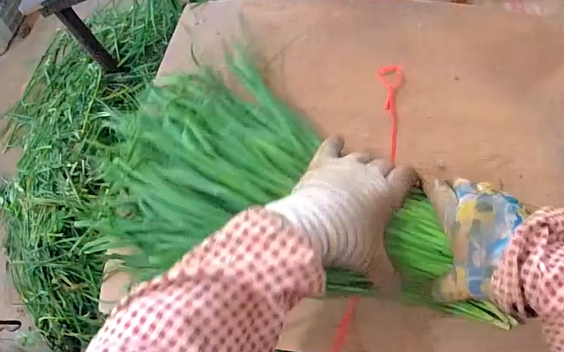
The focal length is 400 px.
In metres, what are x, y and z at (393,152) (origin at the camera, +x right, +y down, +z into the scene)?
(0.126, -0.027, 0.440)

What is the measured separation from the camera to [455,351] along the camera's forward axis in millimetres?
355

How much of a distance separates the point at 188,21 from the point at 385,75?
0.324 meters

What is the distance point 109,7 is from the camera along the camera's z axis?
1.286 meters

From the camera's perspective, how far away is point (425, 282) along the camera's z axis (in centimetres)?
33.2

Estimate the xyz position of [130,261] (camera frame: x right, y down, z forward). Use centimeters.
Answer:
(-18.3, 9.8, 44.2)

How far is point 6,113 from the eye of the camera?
4.145ft

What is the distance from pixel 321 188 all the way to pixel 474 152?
0.213 metres

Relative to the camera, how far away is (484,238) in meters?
0.287

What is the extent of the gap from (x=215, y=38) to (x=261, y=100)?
16.4cm

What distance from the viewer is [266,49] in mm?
529

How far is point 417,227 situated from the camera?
0.337 metres

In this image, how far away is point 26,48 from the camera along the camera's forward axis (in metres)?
1.369

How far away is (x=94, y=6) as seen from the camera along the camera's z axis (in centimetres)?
126.0

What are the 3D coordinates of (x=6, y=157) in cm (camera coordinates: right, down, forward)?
(-100.1, -8.0, 117.9)
